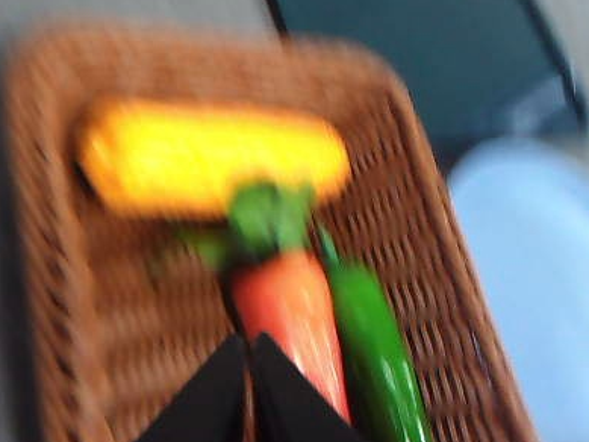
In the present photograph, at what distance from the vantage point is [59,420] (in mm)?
207

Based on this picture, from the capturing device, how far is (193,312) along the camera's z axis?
0.304m

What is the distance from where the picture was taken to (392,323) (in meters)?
0.314

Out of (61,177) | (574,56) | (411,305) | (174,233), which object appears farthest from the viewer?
(574,56)

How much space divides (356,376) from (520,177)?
8.51 inches

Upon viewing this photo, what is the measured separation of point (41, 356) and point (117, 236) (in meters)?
0.091

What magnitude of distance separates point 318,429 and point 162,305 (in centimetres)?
21.5

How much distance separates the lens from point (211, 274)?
0.315 meters

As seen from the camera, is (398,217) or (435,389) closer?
(435,389)

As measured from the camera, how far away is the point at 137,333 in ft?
0.943

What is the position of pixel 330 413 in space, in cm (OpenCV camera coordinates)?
(0.5, 2.6, 9.6)

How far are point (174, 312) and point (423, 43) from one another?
0.282 m

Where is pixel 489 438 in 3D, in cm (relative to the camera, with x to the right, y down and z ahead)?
(8.4, 9.3, 30.7)

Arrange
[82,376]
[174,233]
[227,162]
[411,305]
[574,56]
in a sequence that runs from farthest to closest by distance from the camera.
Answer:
1. [574,56]
2. [411,305]
3. [174,233]
4. [227,162]
5. [82,376]

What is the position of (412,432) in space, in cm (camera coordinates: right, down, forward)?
(5.0, 9.0, 30.3)

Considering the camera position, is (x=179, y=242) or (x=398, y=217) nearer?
(x=179, y=242)

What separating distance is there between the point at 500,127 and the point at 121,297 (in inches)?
12.09

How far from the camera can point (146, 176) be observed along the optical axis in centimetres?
26.5

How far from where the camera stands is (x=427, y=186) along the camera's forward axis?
0.337 m

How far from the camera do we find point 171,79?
30.0cm

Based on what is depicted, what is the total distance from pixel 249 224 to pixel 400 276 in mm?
86

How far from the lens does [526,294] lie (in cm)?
43.7
